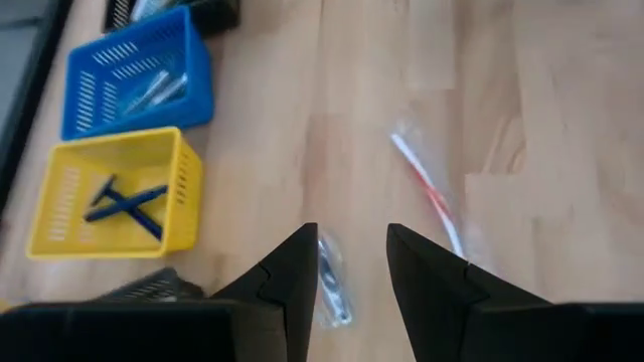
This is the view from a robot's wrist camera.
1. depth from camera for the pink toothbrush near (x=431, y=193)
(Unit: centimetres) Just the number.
27
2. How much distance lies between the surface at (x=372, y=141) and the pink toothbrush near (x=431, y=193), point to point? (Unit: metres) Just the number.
0.07
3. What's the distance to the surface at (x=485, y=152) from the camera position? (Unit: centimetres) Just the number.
27
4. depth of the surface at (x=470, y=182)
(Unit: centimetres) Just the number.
27
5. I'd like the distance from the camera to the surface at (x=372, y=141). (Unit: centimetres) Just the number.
30
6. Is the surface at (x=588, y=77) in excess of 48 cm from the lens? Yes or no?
no
